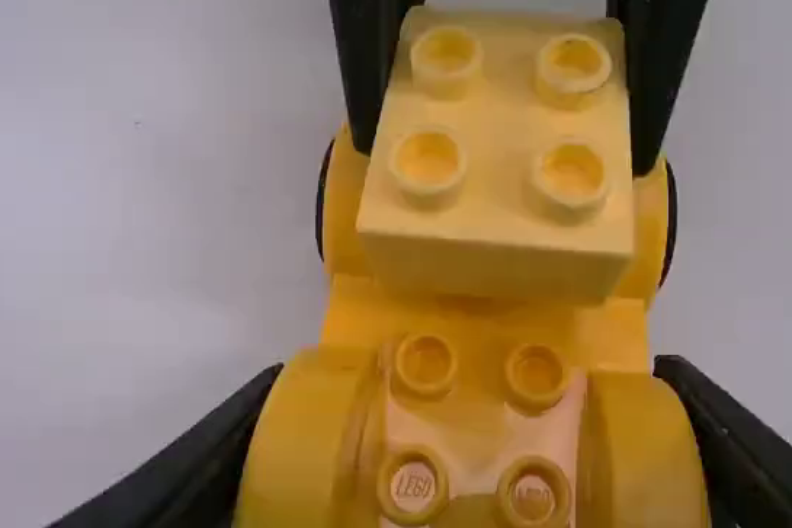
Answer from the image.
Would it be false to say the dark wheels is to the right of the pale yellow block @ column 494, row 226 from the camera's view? no
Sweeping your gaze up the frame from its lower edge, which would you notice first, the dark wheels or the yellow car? the yellow car
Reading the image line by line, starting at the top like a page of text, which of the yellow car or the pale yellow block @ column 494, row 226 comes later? the yellow car
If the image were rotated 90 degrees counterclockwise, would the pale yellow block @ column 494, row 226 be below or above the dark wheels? below
